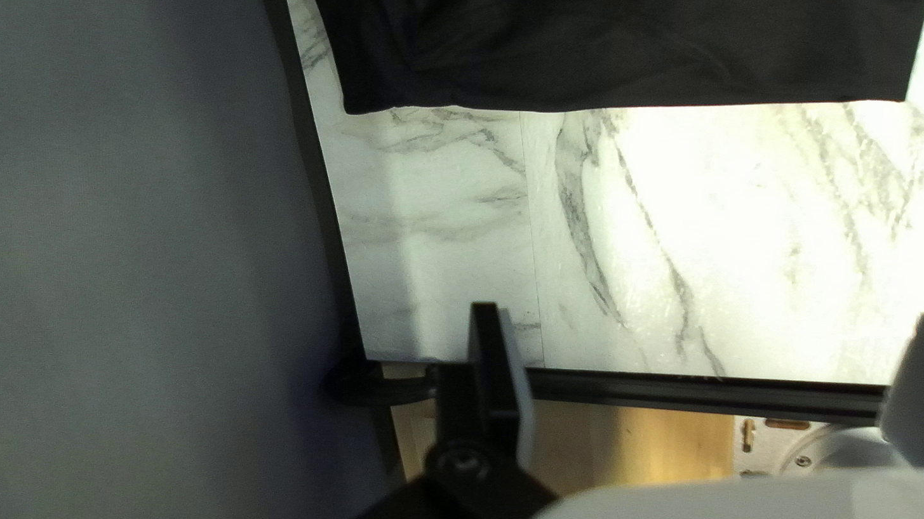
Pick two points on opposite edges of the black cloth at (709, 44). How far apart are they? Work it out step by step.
True span ≈ 34.0 cm
Endpoints: (331, 44), (916, 44)
Span in pixels = 916 − 331 = 585 px
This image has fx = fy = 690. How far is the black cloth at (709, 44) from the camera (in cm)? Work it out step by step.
Distance from the camera = focal length × true span ÷ span in pixels = 690 × 34.0 ÷ 585 = 40.1 cm
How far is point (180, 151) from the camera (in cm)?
42.5
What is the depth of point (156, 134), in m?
0.41
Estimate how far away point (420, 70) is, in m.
0.45
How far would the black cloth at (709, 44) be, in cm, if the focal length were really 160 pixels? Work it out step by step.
Distance from the camera = focal length × true span ÷ span in pixels = 160 × 34.0 ÷ 585 = 9.3 cm
